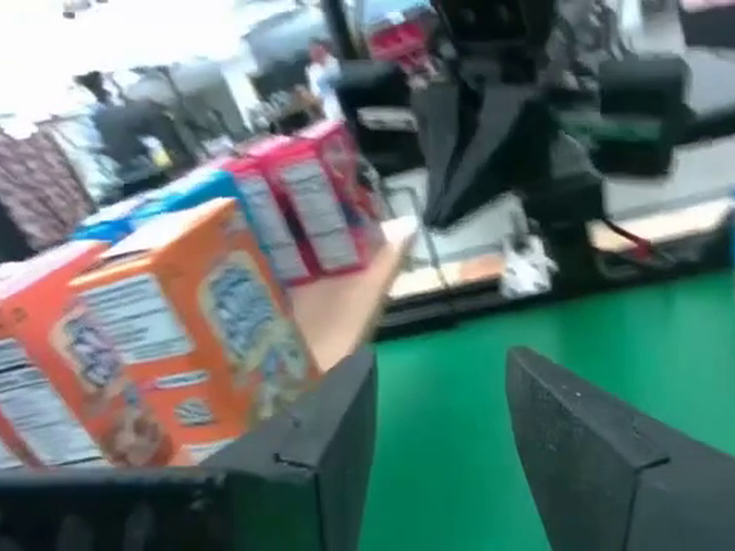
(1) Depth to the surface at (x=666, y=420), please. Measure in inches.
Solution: 14.1 inches
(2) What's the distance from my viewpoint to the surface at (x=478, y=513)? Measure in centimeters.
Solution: 35.0 centimeters
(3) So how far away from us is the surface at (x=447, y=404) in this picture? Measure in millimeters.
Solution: 470 millimeters
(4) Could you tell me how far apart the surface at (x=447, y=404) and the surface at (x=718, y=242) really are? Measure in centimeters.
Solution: 32.9 centimeters
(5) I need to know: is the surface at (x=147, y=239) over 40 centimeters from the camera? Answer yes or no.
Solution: no
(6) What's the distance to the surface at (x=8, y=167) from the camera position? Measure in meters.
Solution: 4.791 meters
